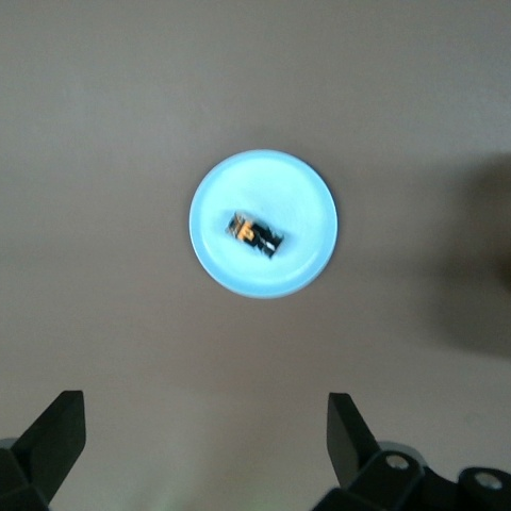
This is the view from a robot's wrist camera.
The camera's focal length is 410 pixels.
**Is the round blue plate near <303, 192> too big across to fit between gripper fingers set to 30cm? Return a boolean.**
false

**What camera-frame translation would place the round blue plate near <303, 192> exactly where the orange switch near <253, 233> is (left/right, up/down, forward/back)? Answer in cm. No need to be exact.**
6cm to the left, 5cm down, 1cm back

